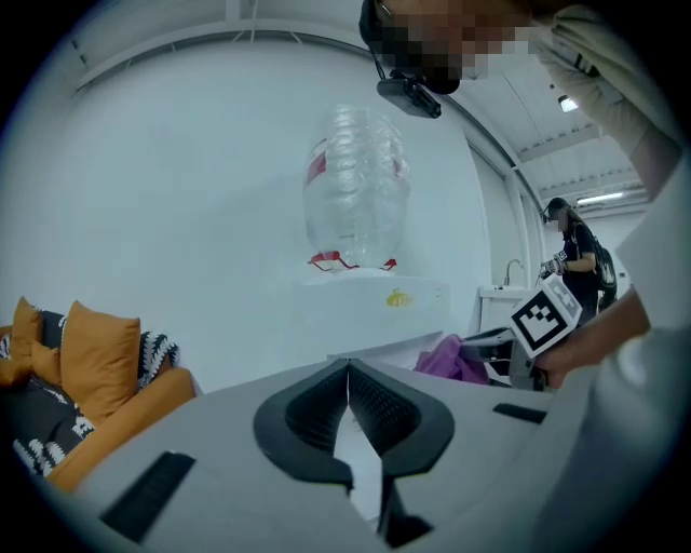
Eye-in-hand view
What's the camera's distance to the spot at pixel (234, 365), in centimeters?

46.0

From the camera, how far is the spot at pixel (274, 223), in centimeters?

53.5

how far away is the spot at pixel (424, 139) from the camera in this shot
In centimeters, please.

83.2

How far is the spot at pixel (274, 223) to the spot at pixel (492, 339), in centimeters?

65.5

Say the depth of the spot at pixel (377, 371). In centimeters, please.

9.1

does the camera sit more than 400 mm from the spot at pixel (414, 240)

yep

